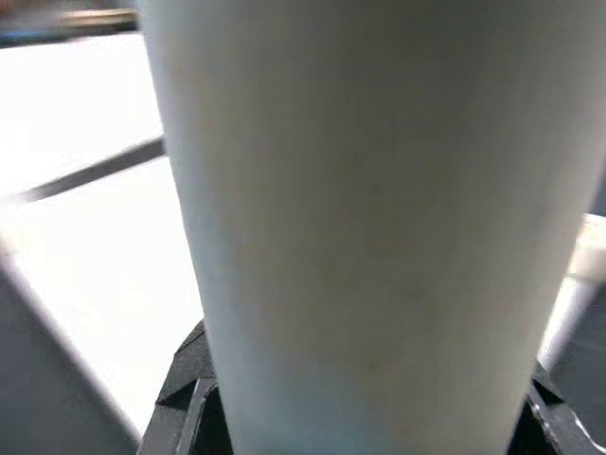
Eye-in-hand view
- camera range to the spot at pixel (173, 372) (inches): 2.7
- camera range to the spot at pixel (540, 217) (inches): 1.8
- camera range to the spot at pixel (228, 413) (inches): 2.5
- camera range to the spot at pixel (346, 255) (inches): 1.8
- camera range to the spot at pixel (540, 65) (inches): 1.5
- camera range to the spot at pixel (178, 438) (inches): 2.4
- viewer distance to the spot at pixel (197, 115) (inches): 1.8
